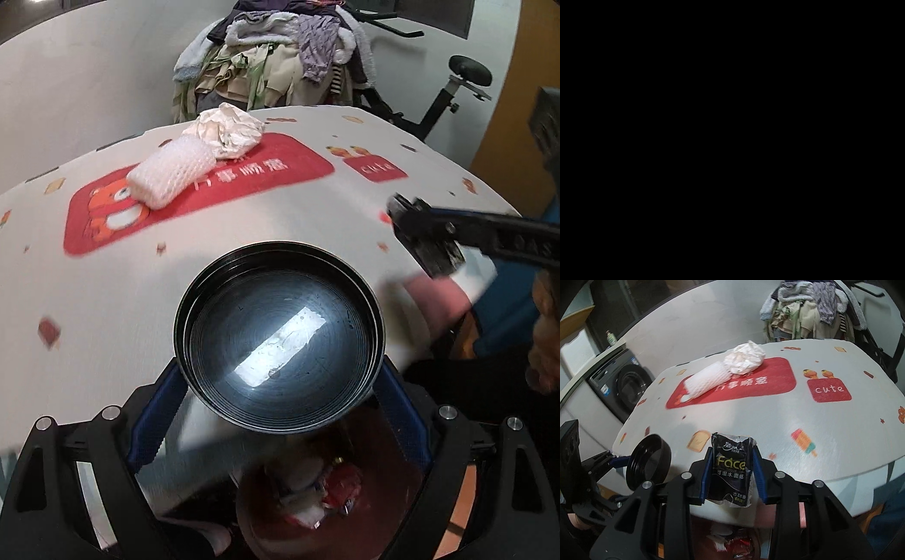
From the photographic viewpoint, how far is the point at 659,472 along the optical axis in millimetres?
129

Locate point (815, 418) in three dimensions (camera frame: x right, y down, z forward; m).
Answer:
(0.142, 0.000, 0.196)

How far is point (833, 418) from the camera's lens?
0.181m

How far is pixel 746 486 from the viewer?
0.323 ft

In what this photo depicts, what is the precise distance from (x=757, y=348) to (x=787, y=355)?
10.3cm

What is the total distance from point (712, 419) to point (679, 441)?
0.088 metres

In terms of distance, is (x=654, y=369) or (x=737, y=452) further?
(x=654, y=369)

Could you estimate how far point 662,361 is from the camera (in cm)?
112.1

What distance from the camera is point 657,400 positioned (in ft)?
1.429

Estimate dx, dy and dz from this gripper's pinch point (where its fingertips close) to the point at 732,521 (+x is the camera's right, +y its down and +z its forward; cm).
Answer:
(-0.1, 11.0, 1.6)

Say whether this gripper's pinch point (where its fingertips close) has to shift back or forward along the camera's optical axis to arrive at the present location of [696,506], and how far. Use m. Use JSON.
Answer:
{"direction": "forward", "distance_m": 0.042}

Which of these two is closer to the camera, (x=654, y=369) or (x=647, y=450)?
(x=647, y=450)

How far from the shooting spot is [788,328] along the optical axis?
23.97 inches

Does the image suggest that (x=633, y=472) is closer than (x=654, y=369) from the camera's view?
Yes

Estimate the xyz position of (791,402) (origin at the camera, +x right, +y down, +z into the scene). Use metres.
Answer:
(0.112, -0.029, 0.234)

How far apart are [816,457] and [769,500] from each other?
137 millimetres

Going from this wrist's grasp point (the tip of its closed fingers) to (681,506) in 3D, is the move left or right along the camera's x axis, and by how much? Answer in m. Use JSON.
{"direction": "left", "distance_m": 0.026}

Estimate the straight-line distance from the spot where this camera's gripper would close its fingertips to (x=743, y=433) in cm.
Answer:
10.0

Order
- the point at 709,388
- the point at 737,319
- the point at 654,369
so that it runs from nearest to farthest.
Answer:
the point at 709,388 → the point at 737,319 → the point at 654,369

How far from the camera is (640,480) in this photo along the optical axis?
5.78 inches

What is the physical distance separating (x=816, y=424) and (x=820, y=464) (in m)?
0.069

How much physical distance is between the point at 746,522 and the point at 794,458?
0.114m

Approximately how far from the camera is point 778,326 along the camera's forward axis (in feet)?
2.211

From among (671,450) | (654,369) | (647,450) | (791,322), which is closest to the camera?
(647,450)

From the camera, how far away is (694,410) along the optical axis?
31.7cm

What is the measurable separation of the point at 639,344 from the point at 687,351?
1.781ft

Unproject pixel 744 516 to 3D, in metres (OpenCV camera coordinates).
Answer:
(0.017, 0.133, 0.144)
